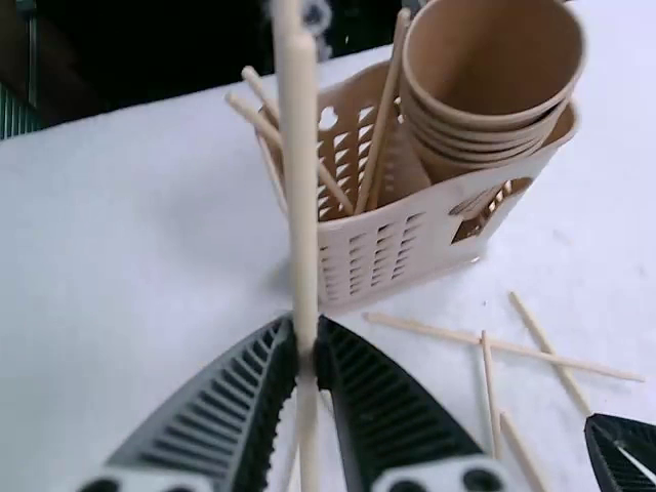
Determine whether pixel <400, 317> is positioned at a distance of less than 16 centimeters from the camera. nope
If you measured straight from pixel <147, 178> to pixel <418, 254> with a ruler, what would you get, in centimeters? The distance is about 22.5 centimeters.
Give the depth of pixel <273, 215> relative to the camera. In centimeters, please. About 36.0 centimeters.
